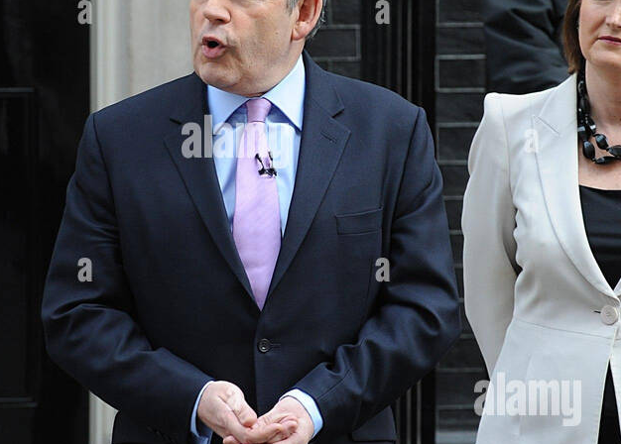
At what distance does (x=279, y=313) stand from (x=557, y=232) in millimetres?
929

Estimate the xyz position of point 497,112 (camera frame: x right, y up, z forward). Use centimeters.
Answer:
(42, 24, 815)

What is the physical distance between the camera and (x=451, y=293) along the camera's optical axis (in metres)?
7.36

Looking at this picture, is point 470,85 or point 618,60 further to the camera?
point 470,85

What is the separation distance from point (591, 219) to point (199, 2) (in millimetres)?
1107

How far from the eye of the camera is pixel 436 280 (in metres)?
7.30

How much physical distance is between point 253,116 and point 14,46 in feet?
15.9

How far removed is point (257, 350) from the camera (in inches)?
279

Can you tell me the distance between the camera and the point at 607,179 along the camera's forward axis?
26.0 feet

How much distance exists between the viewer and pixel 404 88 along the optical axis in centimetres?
1067

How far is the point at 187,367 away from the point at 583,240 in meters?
1.11

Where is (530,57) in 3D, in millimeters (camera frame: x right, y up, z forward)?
(599, 448, 10003)

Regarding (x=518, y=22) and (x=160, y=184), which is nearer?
(x=160, y=184)

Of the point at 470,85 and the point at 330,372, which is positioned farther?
the point at 470,85

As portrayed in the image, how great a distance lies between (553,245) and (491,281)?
457 mm

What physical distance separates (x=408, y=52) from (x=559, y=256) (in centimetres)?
288

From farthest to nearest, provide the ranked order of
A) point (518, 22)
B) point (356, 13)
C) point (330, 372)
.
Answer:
point (356, 13) → point (518, 22) → point (330, 372)

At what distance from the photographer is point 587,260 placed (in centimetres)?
771

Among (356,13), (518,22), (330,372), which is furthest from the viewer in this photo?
(356,13)

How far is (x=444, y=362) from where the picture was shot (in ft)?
41.0

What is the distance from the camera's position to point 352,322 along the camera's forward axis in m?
7.24

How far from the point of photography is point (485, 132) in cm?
819

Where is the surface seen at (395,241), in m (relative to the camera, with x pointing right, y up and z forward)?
(0.17, -0.04, 7.37)
